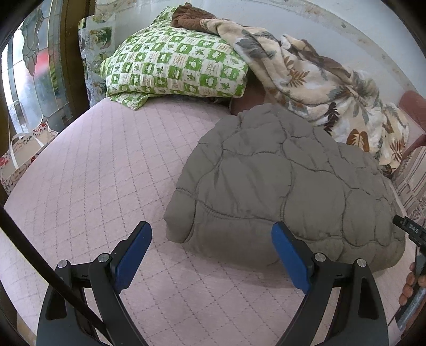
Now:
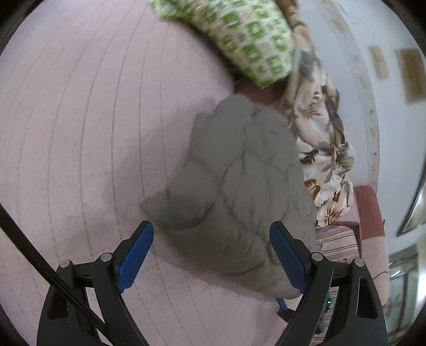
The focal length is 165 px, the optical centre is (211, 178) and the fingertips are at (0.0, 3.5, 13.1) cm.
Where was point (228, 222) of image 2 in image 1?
[213, 219]
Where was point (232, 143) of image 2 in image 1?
[205, 162]
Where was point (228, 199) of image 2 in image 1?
[205, 202]
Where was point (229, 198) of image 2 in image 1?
[206, 201]
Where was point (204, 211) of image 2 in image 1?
[192, 220]
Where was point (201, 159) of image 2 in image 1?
[179, 187]
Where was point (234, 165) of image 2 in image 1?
[207, 176]
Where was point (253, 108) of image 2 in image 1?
[238, 118]
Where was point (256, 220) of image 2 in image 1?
[243, 208]
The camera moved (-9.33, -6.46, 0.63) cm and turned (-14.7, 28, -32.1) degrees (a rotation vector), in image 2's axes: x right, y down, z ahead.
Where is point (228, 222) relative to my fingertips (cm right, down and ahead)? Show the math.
Same point in image 1: (213, 219)
Lens distortion: small
Corrected for the turn = (213, 219) rotated by (14.7, -28, 32.1) degrees = (117, 150)
Parallax in x = 117 − 228 = -111 px
Pixels from centre = 117 − 211 = -94 px
Depth = (focal length × move right − pixels from centre × move ahead) / parallax = (165 × (-9.33) − (-94) × 0.63) / (-111) = (-1539.45 − (-59.22)) / (-111) = -1480.23 / (-111) = 13.3 cm
Right of the camera = (x − centre x) × depth / focal length = (228 − 211) × 13.3 / 165 = 1.4 cm
Down from the camera = (y − centre y) × depth / focal length = (222 − 178) × 13.3 / 165 = 3.5 cm
From the fingertips = (right, down, depth) − fingertips = (1.4, 3.5, 13.3) − (0.0, 3.5, 13.1) = (1.4, 0.0, 0.2) cm
Between the fingers? yes
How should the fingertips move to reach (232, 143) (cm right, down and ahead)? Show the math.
Same point in image 1: (205, 162)
Lens distortion: small
Corrected for the turn = (205, 162) rotated by (14.7, -28, 32.1) degrees = (142, 87)
Parallax in x = 142 − 232 = -90 px
Pixels from centre = 142 − 211 = -69 px
Depth = (focal length × move right − pixels from centre × move ahead) / parallax = (165 × (-9.33) − (-69) × 0.63) / (-90) = (-1539.45 − (-43.47)) / (-90) = -1495.98 / (-90) = 16.6 cm
Right of the camera = (x − centre x) × depth / focal length = (232 − 211) × 16.6 / 165 = 2.1 cm
Down from the camera = (y − centre y) × depth / focal length = (143 − 178) × 16.6 / 165 = -3.5 cm
From the fingertips = (right, down, depth) − fingertips = (2.1, -3.5, 16.6) − (0.0, 3.5, 13.1) = (2.1, -7.0, 3.5) cm
Between the fingers? no
